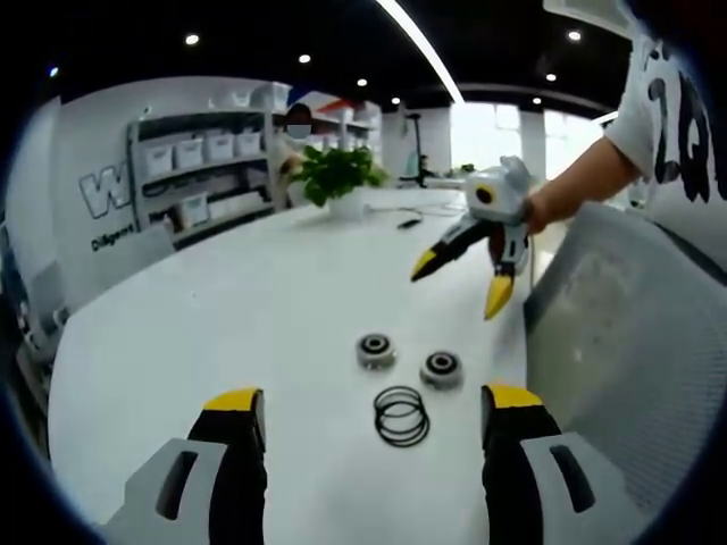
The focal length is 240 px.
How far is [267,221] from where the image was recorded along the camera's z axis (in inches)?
42.69

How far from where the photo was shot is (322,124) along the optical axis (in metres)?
3.021

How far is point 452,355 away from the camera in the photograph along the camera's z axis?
0.226 metres

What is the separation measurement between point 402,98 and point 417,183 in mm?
3708

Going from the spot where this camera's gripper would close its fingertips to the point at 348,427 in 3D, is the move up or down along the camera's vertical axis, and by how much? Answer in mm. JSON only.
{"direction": "down", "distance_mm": 72}

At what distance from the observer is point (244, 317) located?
13.68 inches

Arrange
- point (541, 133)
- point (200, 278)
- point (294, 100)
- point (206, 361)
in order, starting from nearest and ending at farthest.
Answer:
point (206, 361)
point (200, 278)
point (294, 100)
point (541, 133)

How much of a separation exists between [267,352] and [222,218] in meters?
2.304

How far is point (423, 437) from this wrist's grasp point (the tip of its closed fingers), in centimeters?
9.8

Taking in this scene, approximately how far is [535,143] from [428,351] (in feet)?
17.893

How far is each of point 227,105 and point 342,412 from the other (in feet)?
8.871

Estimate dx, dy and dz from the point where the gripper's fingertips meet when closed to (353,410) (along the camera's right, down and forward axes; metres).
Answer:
(-0.018, 0.064, 0.083)

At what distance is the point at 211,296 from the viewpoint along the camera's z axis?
0.418m

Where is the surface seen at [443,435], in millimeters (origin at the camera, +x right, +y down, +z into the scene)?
(62, 133, 165)

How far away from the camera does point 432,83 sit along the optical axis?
3585 millimetres

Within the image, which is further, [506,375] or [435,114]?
[435,114]

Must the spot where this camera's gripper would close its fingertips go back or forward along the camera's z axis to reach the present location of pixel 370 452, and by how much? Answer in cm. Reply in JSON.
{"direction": "forward", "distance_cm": 4.2}

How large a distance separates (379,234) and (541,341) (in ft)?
1.719

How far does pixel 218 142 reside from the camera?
1.652m

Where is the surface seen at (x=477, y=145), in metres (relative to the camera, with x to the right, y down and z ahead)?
(2.198, -2.680, 4.014)

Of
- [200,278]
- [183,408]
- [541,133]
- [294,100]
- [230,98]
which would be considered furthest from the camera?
[541,133]

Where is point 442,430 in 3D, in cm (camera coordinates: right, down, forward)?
(6.2, 13.1, 16.9)

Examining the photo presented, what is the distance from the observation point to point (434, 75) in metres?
3.404

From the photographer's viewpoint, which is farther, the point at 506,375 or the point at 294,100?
the point at 294,100

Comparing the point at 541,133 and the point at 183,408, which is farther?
the point at 541,133

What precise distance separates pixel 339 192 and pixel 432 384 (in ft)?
2.514

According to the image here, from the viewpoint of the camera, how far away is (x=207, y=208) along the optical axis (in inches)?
76.22
